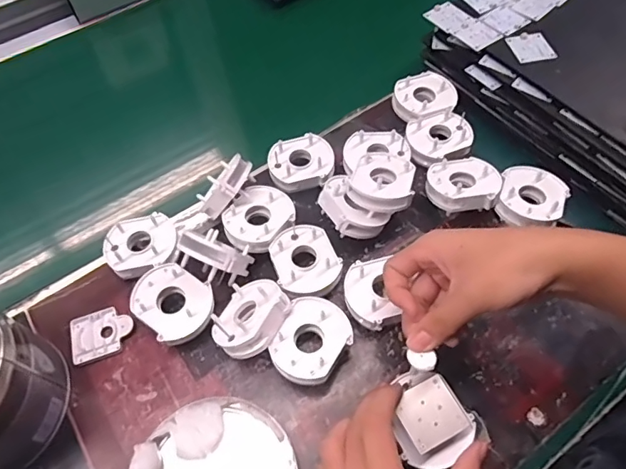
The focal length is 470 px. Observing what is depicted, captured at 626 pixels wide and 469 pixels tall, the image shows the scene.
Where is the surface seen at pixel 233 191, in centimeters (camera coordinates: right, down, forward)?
(-7.7, -4.2, 45.4)

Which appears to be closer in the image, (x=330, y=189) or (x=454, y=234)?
(x=454, y=234)

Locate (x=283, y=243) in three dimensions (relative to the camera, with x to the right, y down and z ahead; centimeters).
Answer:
(-2.9, 0.8, 45.5)

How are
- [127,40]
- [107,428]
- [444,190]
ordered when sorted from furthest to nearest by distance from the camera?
[127,40]
[444,190]
[107,428]

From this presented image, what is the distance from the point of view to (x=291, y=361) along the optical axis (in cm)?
39.2

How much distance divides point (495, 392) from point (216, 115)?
81.9 centimetres

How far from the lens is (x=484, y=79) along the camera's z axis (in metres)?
0.533

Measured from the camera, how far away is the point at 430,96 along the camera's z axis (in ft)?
1.814

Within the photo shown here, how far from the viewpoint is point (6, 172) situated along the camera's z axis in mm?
790

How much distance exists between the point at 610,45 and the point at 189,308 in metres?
0.529

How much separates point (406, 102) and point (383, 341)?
27.2cm

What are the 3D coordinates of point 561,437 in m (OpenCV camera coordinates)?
(0.198, 0.162, 0.386)

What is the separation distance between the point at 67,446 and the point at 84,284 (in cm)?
14.9

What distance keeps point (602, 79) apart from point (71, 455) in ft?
2.021

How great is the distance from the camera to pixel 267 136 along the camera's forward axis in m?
1.048

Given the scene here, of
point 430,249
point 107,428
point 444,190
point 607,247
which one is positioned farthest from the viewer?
point 444,190

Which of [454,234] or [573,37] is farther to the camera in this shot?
[573,37]

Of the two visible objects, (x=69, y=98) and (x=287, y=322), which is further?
(x=69, y=98)

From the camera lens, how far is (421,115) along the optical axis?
52.1 cm

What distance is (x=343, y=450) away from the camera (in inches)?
13.72

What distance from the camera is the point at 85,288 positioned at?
0.467 m

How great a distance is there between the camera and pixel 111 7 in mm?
711

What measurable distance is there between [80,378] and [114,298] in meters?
0.076
